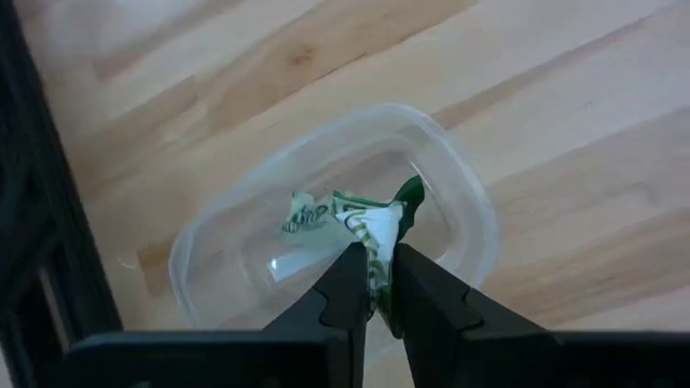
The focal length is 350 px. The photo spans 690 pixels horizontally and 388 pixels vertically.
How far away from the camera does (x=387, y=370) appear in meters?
0.20

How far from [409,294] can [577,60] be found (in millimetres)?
173

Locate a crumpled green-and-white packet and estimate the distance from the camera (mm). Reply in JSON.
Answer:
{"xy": [371, 219], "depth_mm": 109}

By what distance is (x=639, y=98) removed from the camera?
17.5 cm

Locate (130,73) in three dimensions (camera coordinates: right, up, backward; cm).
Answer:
(-16.5, 9.4, -26.3)

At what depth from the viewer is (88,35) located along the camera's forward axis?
0.27m

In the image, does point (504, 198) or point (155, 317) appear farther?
point (155, 317)

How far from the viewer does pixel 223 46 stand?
9.81 inches

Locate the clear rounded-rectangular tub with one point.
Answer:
[458, 205]

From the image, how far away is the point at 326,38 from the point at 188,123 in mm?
119

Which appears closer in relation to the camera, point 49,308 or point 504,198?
point 504,198

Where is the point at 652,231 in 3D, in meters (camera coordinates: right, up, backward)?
(0.154, -0.017, -0.174)

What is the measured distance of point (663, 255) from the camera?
0.569 feet

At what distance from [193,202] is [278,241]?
0.08 m

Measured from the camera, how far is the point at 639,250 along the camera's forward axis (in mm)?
176

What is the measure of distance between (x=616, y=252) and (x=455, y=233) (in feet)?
0.26

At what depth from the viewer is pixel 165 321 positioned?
0.26 metres

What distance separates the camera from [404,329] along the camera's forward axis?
91mm

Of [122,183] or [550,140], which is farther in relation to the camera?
[122,183]
